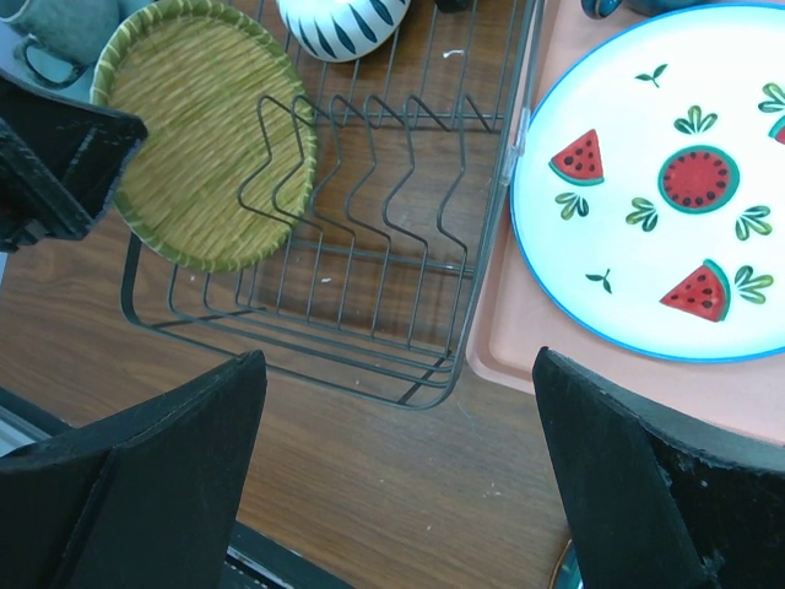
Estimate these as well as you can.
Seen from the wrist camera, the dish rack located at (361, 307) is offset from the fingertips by 0.032 meters to the left.
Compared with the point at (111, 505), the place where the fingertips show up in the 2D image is higher.
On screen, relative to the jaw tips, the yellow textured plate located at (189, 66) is higher.
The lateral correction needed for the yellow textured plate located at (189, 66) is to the left.
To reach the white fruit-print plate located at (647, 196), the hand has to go right.
